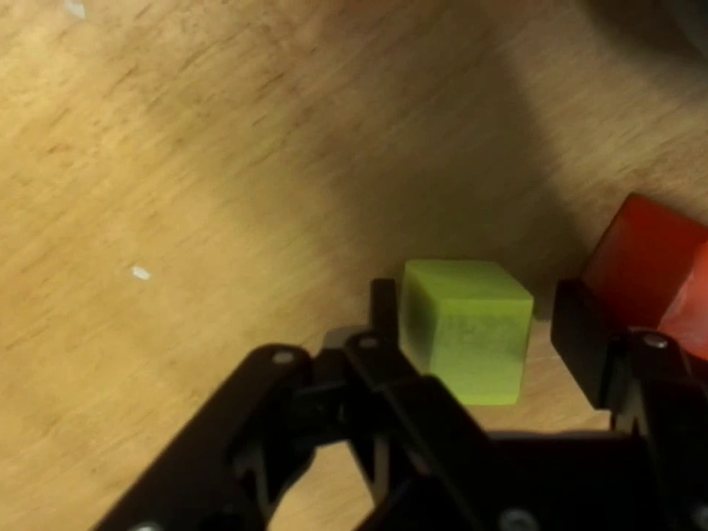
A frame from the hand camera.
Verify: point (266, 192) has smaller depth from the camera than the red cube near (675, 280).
no
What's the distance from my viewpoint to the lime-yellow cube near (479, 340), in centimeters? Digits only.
14.3
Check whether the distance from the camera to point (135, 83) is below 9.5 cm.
no
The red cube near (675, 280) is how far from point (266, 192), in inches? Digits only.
4.5
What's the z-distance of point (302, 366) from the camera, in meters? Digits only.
0.114
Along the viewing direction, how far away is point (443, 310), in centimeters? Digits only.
14.0
